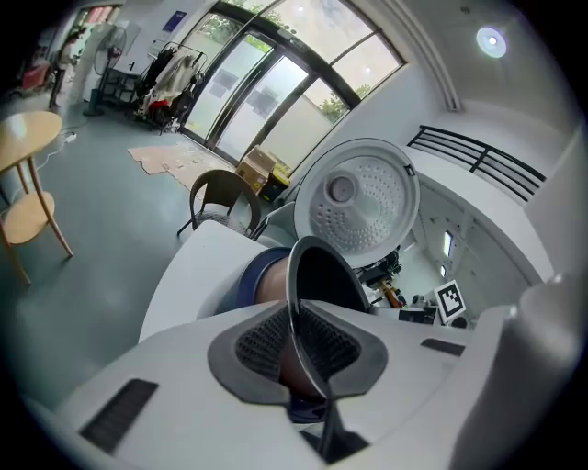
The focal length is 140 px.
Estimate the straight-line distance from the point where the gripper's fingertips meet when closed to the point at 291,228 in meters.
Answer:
1.213

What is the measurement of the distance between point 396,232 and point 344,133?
320.4cm

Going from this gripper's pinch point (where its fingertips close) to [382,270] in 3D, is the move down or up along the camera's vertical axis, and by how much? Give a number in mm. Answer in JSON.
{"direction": "down", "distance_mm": 1173}

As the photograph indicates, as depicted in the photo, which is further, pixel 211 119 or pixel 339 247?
pixel 211 119

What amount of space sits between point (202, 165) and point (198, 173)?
346 millimetres

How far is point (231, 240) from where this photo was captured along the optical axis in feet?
1.489

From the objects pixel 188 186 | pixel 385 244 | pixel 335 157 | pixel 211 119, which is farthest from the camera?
pixel 211 119

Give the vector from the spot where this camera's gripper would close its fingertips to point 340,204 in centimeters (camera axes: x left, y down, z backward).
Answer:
(-9.1, -11.6, -17.6)

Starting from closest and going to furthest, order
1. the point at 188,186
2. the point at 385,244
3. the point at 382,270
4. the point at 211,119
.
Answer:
the point at 385,244 → the point at 188,186 → the point at 211,119 → the point at 382,270

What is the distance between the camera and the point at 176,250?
1046 millimetres

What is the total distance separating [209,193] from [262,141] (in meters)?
2.472

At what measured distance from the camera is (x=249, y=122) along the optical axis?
95.00 inches

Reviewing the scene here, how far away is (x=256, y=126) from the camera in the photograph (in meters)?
2.486

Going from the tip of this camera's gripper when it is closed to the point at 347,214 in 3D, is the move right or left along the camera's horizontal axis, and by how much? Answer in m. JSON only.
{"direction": "right", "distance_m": 0.110}

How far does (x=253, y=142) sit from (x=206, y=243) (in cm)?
311.7

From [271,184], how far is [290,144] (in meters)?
1.091

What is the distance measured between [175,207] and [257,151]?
1788mm

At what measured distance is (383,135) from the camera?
2.524 meters

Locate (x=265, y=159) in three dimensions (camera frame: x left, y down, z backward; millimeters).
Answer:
(535, -1430, -2461)

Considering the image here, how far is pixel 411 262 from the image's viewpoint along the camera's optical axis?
5230mm

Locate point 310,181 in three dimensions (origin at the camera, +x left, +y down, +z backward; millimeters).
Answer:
(-33, -102, -259)

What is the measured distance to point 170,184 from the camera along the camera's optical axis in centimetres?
136.9

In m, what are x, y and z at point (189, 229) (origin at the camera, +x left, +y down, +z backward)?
(1.084, -0.048, -1.256)

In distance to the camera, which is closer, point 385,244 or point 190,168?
point 385,244

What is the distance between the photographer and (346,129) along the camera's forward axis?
2.470 m

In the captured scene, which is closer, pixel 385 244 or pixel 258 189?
pixel 385 244

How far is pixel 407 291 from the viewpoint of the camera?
4919 millimetres
